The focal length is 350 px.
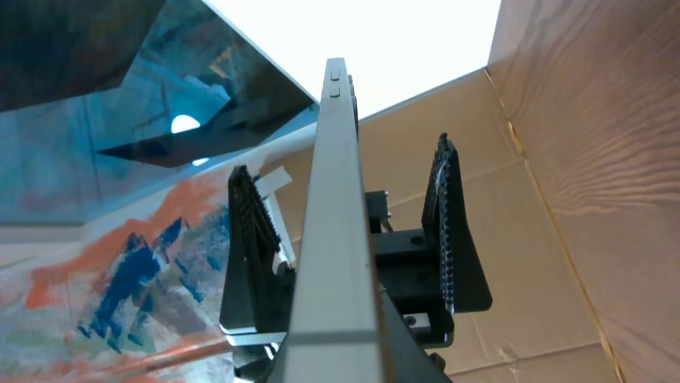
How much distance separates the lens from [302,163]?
2.844 feet

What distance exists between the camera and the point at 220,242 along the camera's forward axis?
0.931 m

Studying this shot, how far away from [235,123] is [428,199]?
671 millimetres

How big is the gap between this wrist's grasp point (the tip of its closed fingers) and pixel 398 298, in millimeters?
97

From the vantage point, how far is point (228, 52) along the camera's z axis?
21.73 inches

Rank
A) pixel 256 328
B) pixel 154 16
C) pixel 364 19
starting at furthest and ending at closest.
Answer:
pixel 364 19
pixel 154 16
pixel 256 328

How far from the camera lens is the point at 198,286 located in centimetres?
94.0

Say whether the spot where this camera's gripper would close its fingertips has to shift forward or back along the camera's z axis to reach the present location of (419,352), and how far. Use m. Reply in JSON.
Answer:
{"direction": "back", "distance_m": 0.033}

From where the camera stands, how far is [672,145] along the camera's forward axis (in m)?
0.289

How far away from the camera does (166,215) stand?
0.996 metres

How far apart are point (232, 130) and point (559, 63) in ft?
2.095

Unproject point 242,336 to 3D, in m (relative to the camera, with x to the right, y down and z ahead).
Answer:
(-0.045, 0.070, 0.164)

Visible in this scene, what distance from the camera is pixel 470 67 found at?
0.730 m

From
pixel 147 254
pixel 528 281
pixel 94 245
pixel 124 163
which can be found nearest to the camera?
pixel 528 281

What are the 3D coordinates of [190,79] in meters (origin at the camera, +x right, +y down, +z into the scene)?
(-0.249, -0.188, 0.583)

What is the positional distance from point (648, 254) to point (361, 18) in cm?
46.7

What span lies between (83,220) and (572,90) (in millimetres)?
1278

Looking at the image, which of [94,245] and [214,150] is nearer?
[214,150]

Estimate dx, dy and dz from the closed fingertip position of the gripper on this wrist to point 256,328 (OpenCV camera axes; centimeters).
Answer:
(-3.7, 2.9, 6.5)

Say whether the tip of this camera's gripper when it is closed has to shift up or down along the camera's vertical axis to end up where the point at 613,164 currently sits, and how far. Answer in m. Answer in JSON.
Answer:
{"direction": "up", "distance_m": 0.064}

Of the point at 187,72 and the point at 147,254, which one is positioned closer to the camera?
the point at 187,72

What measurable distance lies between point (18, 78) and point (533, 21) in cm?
70.1

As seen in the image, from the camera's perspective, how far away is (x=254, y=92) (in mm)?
677

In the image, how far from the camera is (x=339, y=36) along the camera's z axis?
0.533m

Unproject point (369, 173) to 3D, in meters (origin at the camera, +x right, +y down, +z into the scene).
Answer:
(0.074, -0.037, 0.798)

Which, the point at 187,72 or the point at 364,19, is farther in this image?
the point at 187,72

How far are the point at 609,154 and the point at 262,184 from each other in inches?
28.22
